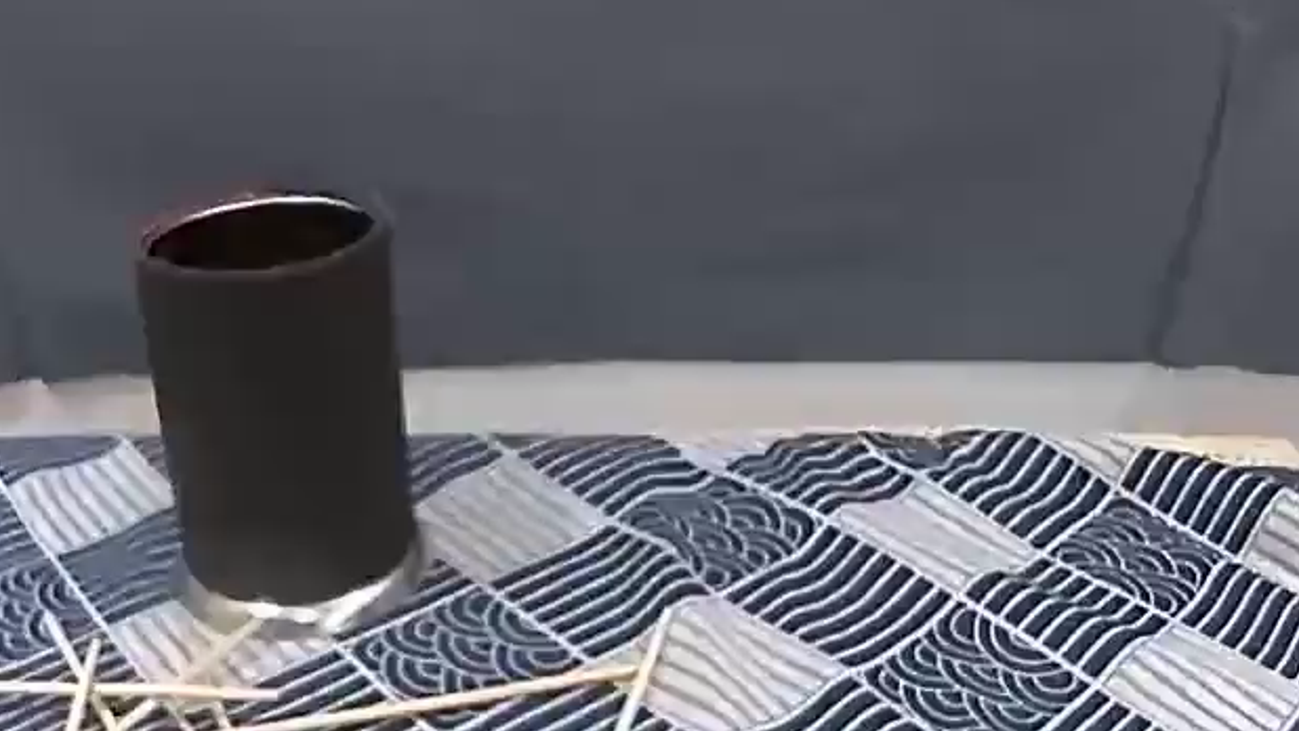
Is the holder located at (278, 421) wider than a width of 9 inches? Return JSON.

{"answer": false}

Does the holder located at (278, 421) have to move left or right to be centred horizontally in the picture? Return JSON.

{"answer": "right"}

